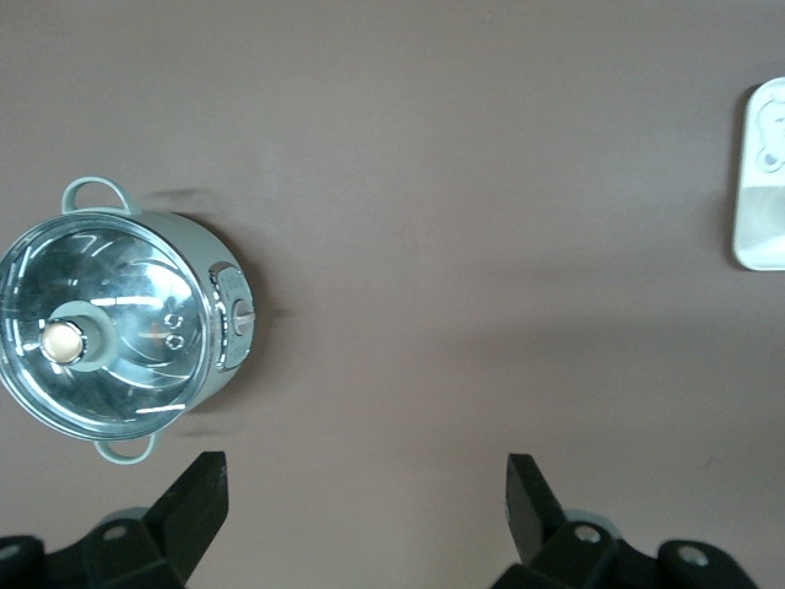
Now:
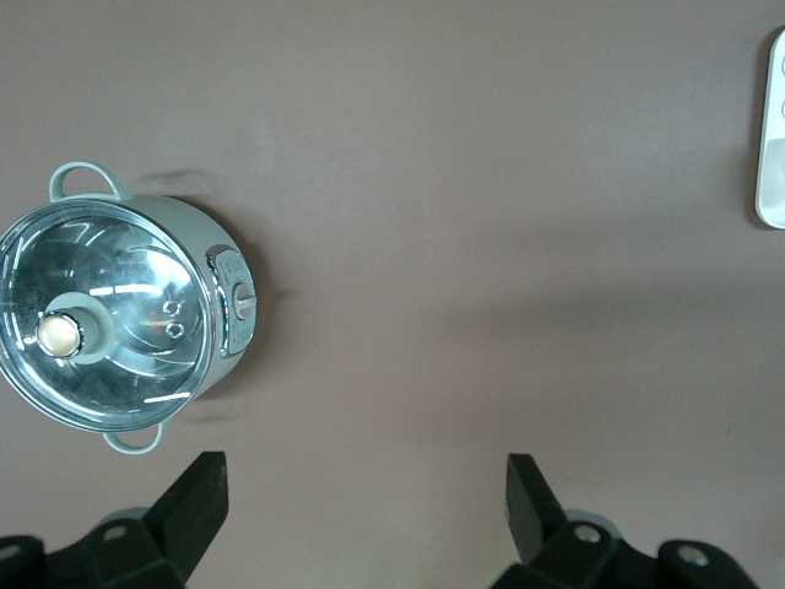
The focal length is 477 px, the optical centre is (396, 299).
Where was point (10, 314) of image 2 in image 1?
[12, 320]
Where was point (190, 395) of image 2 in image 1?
[185, 407]
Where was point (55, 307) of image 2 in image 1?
[60, 314]
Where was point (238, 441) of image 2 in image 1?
[231, 453]
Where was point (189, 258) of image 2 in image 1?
[193, 273]
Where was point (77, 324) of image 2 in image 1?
[81, 332]
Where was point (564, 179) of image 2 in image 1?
[555, 215]
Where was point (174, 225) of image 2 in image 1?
[180, 241]
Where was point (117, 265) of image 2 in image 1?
[120, 277]
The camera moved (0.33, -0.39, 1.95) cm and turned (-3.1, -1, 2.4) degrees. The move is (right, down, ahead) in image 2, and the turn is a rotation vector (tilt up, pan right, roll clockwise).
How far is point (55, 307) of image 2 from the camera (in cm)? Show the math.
Same point in image 1: (60, 314)
Lens distortion: small
With the camera's turn undone = (60, 314) rotated by (3.1, 1, -2.4) degrees = (73, 302)
Parallax in x = 73 - 55 = 18 px
Pixels from centre = 73 - 396 = -323 px
Depth = (focal length * move right - pixels from centre * move ahead) / parallax = (477 * 0.33 - (-323) * 1.95) / 18 = (157.41 - (-629.85)) / 18 = 787.26 / 18 = 43.7 cm
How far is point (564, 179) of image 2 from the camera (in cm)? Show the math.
Same point in image 1: (555, 215)
Lens distortion: small
With the camera's turn undone = (555, 215) rotated by (3.1, 1, -2.4) degrees = (562, 181)
Parallax in x = 562 - 564 = -2 px, too small to triangulate
Estimated depth ≈ 55.5 cm
